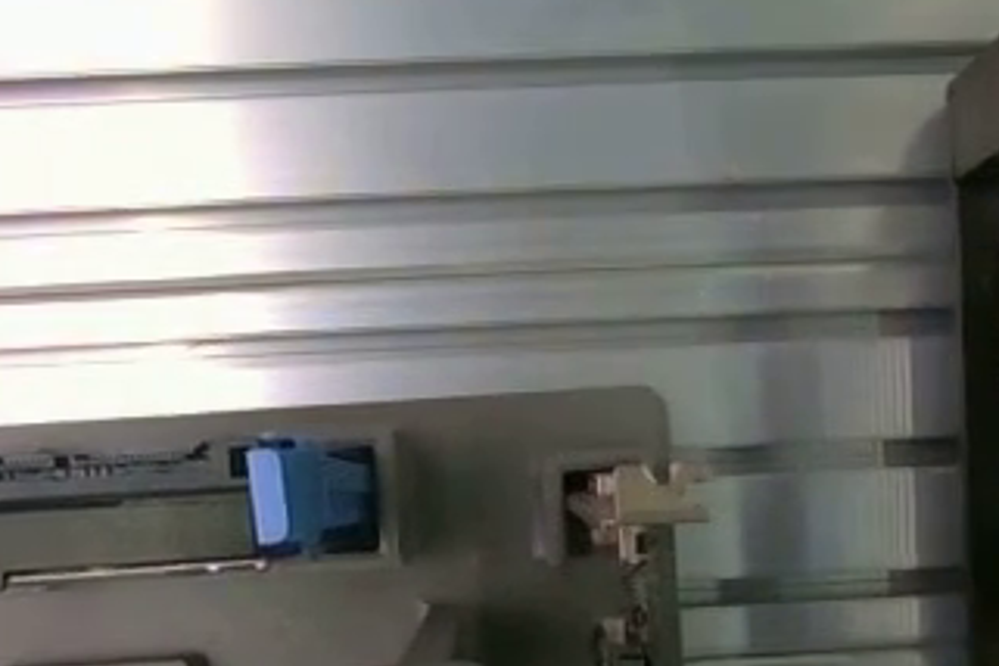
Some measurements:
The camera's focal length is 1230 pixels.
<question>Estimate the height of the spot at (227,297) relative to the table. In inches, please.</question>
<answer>About 0.0in.</answer>
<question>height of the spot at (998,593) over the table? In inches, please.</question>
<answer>About 0.7in.</answer>
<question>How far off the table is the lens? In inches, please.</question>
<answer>About 14.6in.</answer>
